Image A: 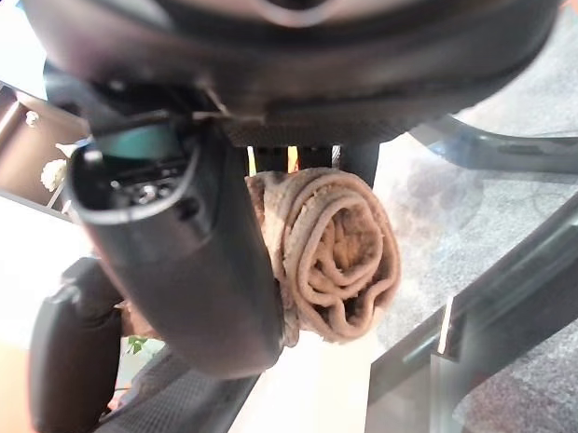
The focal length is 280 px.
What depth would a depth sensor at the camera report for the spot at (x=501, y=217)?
64.5 centimeters.

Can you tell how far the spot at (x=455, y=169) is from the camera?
82.1 centimeters.

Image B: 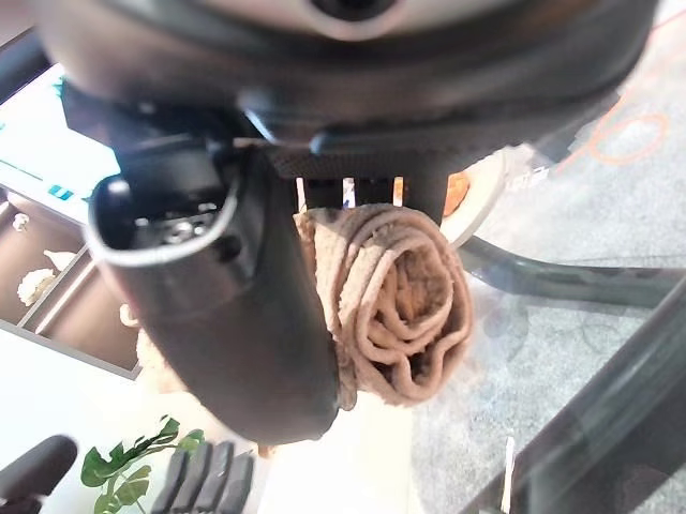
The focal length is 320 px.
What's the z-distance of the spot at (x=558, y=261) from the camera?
30.0 centimeters.

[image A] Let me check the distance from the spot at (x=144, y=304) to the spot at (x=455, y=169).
92.4 centimeters.

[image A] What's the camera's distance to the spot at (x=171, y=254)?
6.6 centimeters.

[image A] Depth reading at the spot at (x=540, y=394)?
44.6 centimeters.

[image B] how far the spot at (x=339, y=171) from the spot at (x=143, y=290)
4.7 centimeters.

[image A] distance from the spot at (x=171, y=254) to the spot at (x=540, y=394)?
64.2 centimeters.

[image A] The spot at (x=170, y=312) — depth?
7.6 centimeters.

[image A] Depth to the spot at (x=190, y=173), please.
6.2 centimeters.

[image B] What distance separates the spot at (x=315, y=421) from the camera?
9.5 centimeters.

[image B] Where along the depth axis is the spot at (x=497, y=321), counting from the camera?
33.0 centimeters.

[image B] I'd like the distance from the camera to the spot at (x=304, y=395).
8.9 centimeters.

